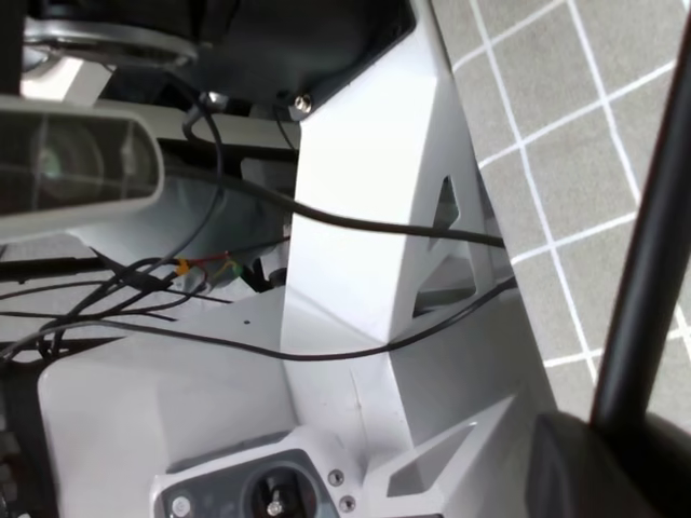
1. does the camera sit more than 20 centimeters from point (x=584, y=283)
yes
2. Guess how far point (x=539, y=171) is from the lens.
~30.6 centimeters
3. What's the 3D distance point (x=558, y=167) to point (x=604, y=177)?
~2.2 centimeters
4. In this picture, how far from the camera is point (x=558, y=167)?
~29.9 centimeters
5. So how far away from us is point (x=552, y=144) in this picture?
~30.2 centimeters
6. What's the range from the camera to point (x=584, y=71)?
~29.3 centimeters
7. How much is the distance from point (x=539, y=171) to point (x=584, y=71)?
~4.6 centimeters
8. What's the depth of point (x=527, y=141) in this frame?
~31.1 centimeters
